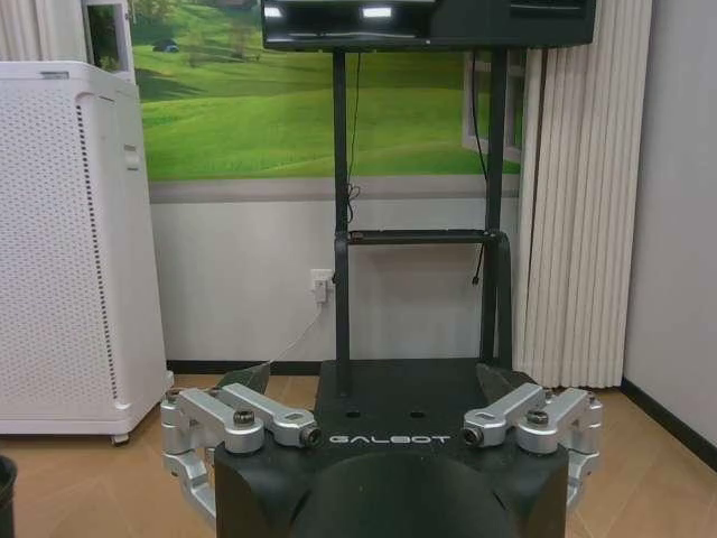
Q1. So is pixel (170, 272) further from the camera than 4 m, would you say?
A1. Nope.

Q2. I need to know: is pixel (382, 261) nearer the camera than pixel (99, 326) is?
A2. Nope.

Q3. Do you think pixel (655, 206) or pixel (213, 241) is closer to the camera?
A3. pixel (655, 206)

